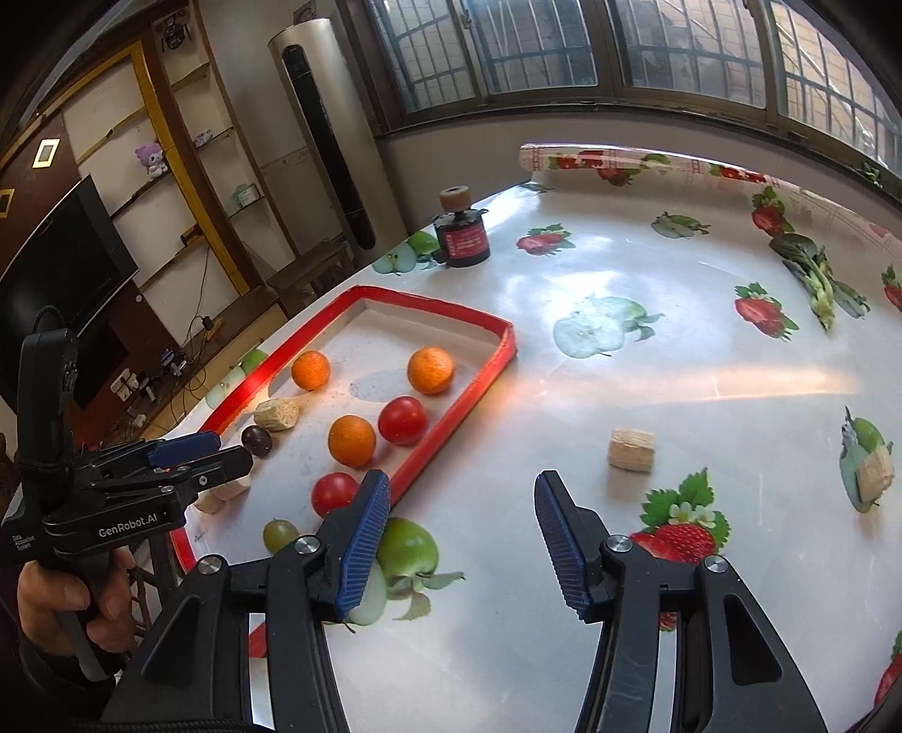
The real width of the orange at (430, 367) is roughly 0.03 m.
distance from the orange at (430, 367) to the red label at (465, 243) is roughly 0.20 m
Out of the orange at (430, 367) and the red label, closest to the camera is the orange.
